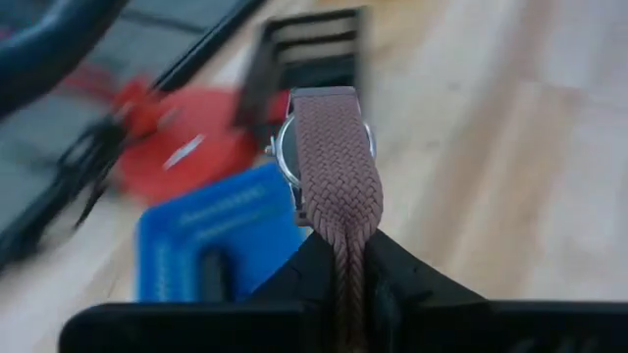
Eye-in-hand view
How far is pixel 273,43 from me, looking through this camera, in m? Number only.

0.350

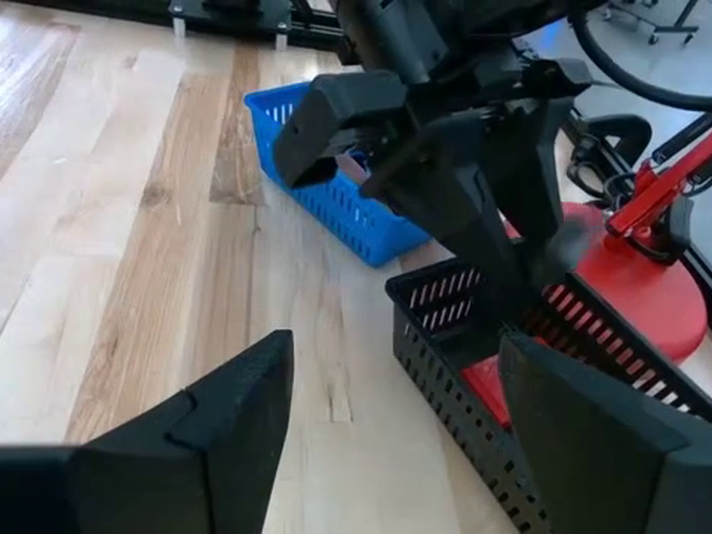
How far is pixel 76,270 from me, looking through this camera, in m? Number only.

0.272

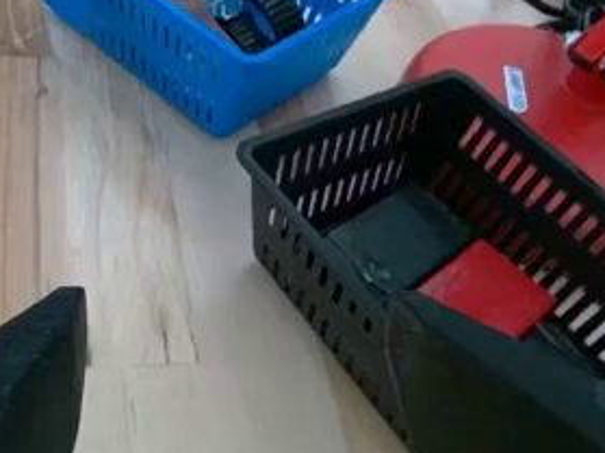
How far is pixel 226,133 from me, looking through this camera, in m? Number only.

0.309

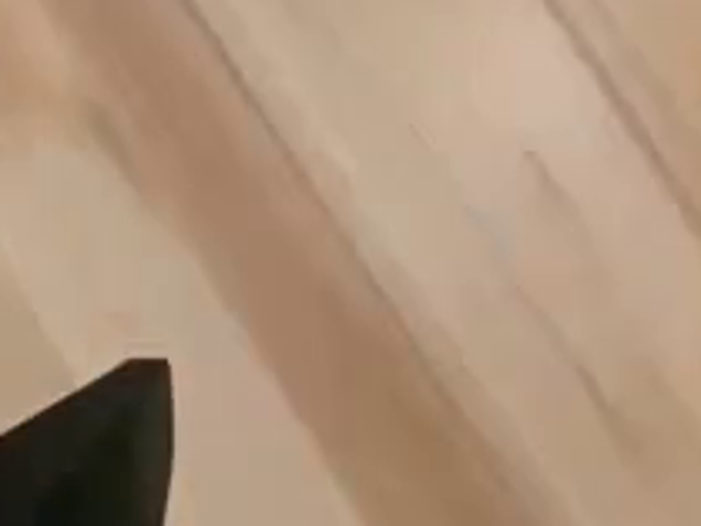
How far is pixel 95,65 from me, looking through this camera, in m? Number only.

0.285

